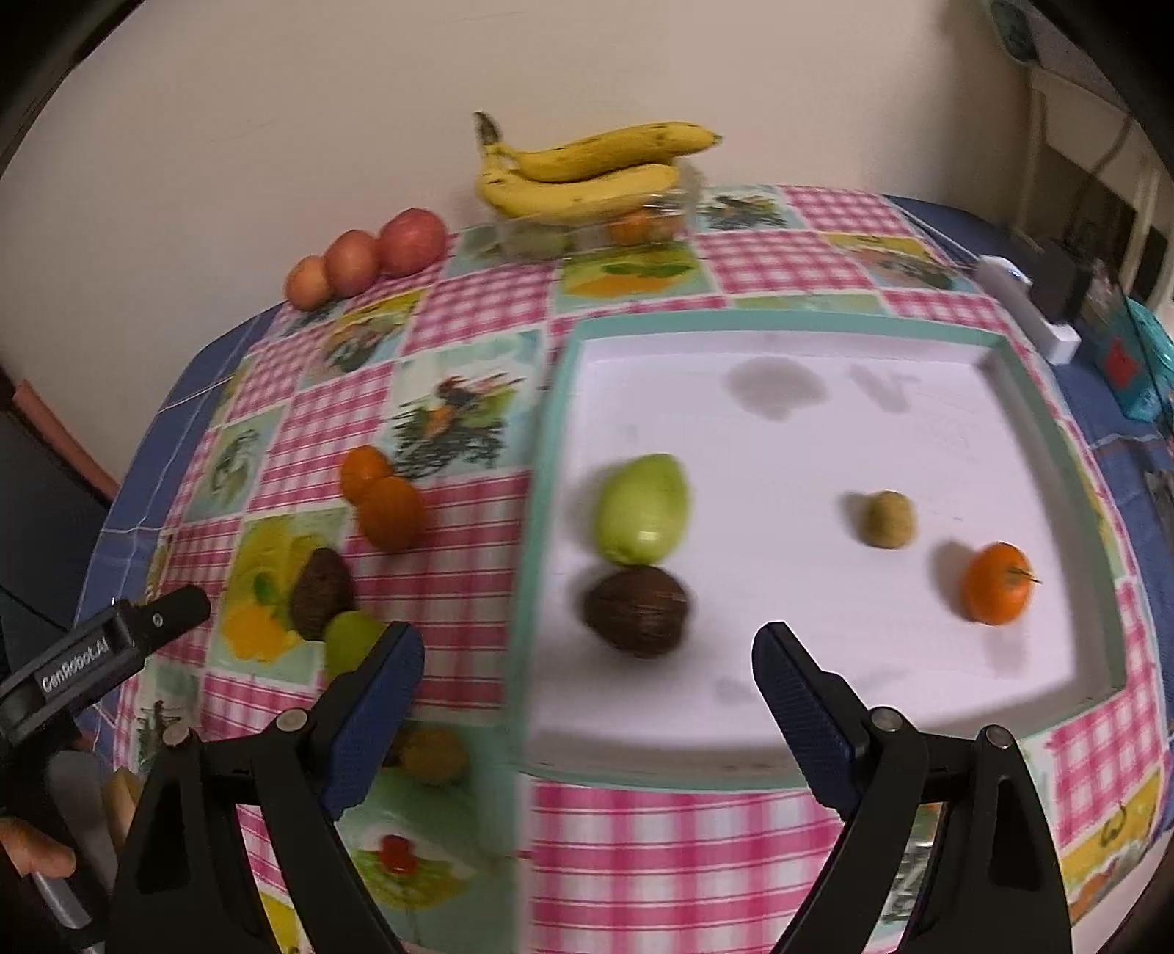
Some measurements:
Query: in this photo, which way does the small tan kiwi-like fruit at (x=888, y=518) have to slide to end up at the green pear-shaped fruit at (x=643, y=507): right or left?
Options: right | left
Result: left
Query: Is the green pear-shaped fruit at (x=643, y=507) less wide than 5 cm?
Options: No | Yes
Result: Yes
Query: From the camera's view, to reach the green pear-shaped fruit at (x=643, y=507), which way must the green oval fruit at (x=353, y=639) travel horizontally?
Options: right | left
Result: right
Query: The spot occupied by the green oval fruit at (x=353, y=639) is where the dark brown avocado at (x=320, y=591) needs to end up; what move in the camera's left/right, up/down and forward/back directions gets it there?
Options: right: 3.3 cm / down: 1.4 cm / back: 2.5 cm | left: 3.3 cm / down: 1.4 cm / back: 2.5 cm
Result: right: 3.3 cm / down: 1.4 cm / back: 2.5 cm
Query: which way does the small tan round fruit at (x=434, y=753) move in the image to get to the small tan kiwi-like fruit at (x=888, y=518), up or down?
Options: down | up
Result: up
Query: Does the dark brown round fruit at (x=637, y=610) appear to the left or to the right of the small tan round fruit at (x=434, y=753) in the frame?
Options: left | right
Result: right
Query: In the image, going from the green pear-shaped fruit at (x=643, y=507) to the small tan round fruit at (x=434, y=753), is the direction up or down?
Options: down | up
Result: down
